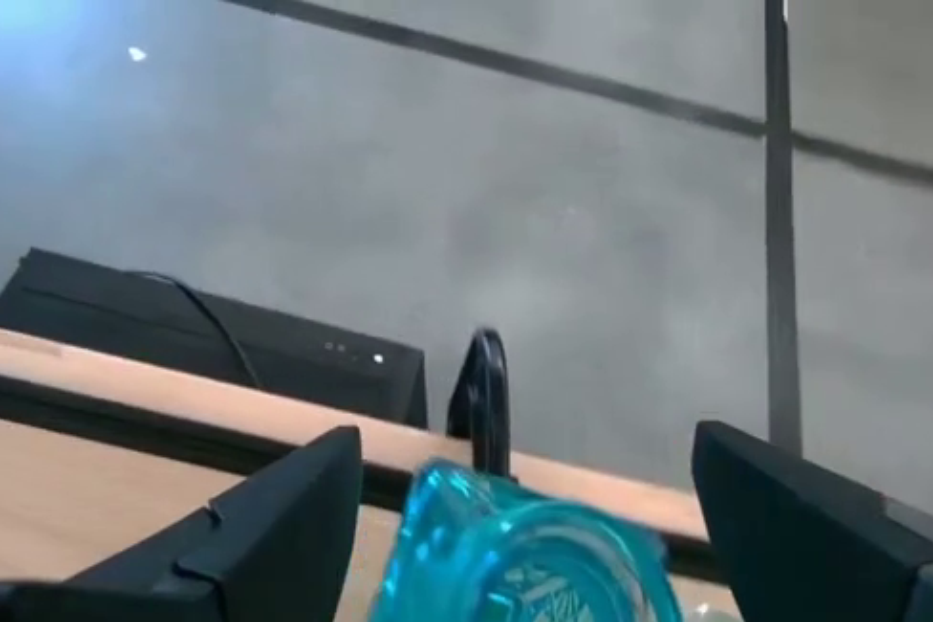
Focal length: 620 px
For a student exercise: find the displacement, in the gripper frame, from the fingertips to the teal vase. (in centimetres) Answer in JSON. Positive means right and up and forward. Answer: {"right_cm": 0, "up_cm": -3, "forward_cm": -1}
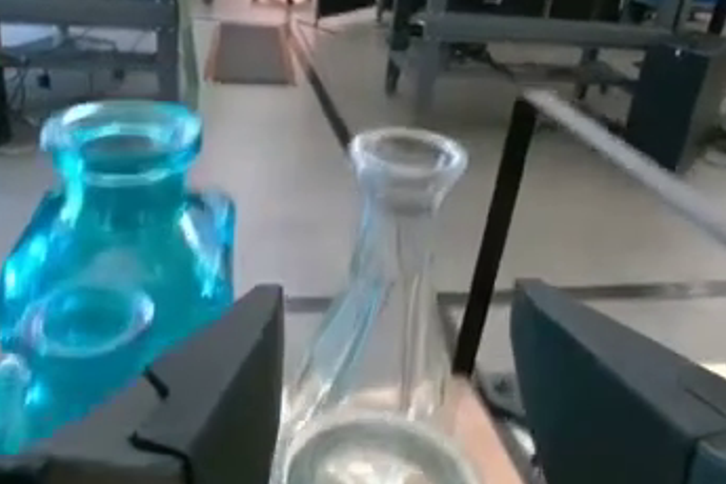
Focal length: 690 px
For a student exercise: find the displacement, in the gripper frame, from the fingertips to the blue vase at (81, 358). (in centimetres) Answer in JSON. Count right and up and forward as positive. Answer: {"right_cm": -7, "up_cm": -3, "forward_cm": 3}
